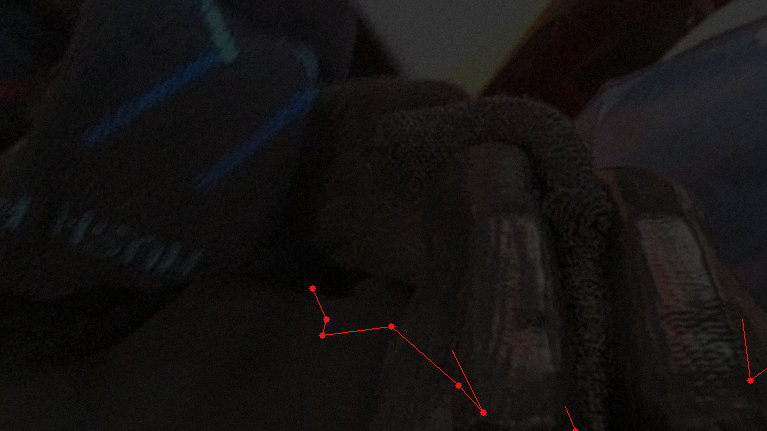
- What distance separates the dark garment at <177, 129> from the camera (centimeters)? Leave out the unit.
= 11
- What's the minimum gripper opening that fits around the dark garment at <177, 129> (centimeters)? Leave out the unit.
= 4
